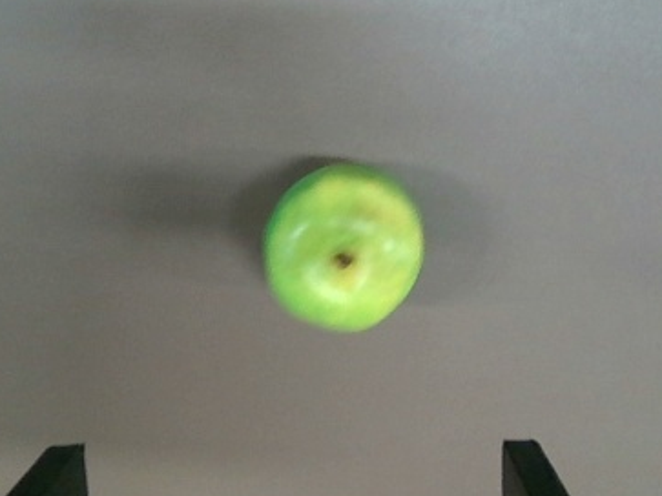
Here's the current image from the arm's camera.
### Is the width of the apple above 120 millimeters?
no

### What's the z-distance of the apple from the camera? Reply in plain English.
Looking through the camera, the apple is about 329 millimeters away.

